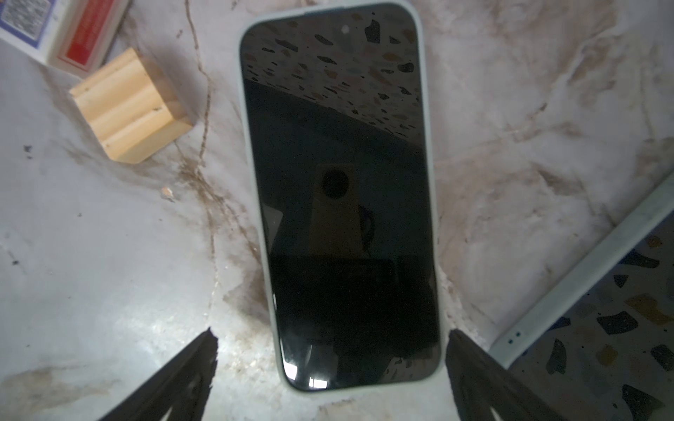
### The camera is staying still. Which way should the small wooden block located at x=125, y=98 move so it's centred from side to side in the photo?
right

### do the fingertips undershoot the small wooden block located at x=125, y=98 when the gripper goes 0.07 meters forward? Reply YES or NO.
NO

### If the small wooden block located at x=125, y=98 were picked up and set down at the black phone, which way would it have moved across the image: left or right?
right

